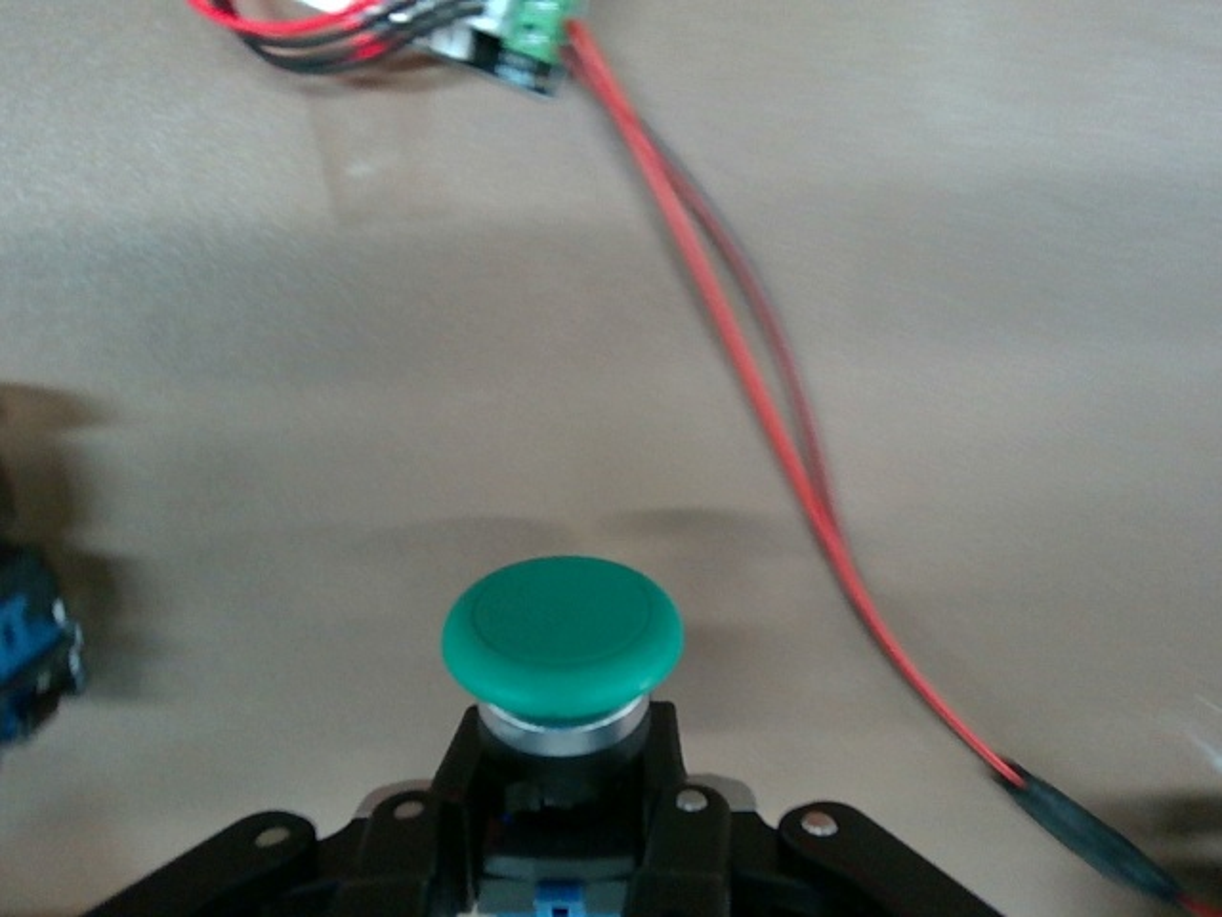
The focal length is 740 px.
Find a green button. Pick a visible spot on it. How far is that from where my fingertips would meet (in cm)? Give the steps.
Where the fingertips would meet: pixel (570, 746), depth ≈ 16.4 cm
Green button: pixel (558, 639), depth ≈ 12.4 cm
Forward = object depth - fingertip depth = 12.4 - 16.4 = -4.0 cm
Right of the fingertips ≈ 0.1 cm
Down from the fingertips ≈ -3.3 cm
Straight-line distance = √(forward² + right² + down²) = √((-4.0)² + 0.1² + (-3.3)²) = 5.2 cm
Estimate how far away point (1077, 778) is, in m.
0.184
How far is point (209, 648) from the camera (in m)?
0.175
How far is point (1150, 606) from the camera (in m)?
0.169
